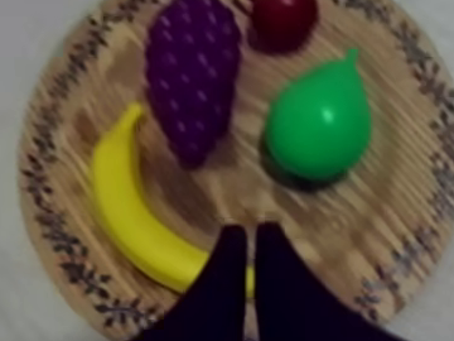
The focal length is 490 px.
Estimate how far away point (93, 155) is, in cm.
32.0
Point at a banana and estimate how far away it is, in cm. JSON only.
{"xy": [131, 205], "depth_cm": 30.1}
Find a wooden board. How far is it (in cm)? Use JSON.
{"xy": [430, 97], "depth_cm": 34.5}
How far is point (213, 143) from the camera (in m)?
0.335
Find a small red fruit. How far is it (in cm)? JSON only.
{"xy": [284, 13], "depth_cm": 33.5}
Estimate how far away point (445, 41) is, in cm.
37.2
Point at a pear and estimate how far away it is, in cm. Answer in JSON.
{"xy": [319, 123], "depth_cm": 28.8}
